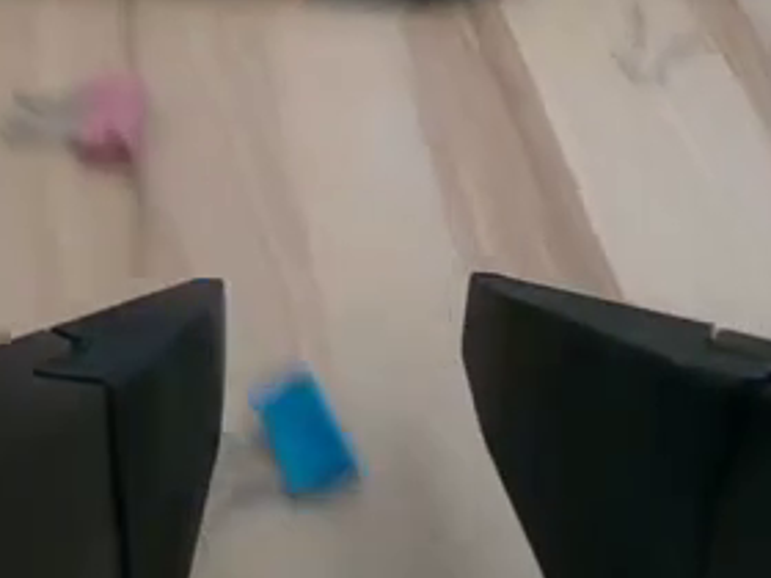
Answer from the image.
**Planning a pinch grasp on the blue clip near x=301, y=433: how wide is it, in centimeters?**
1.1 centimeters or so.

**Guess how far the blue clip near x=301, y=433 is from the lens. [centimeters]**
Looks like 12.6 centimeters.

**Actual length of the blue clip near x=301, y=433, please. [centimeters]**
I'd say 1.7 centimeters.

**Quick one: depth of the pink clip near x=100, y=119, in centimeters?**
The pink clip near x=100, y=119 sits about 15.7 centimeters away.

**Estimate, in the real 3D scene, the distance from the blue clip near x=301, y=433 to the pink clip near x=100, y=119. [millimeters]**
I get 65 millimeters.

